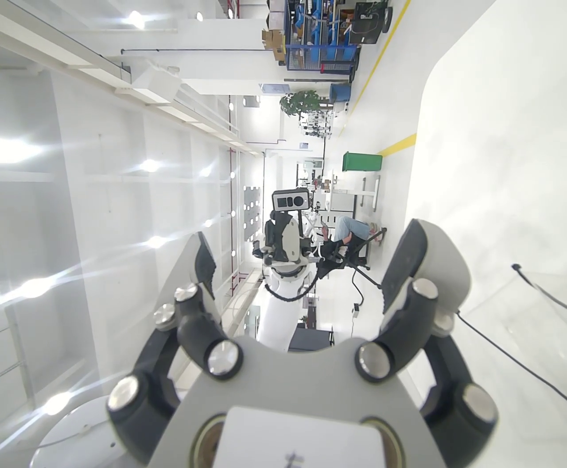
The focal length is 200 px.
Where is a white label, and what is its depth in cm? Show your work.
Position in the image: (257, 438)
Opposite edges: (221, 437), (380, 437)
Span in the image = 380 − 221 = 159 px
True span ≈ 3.5 cm
Distance = focal length × true span / span in the image = 200 × 3.5 / 159 = 4.4 cm
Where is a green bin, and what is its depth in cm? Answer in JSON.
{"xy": [353, 161], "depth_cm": 251.9}
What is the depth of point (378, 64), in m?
3.00
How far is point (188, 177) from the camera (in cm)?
541.1
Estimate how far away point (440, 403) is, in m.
0.06
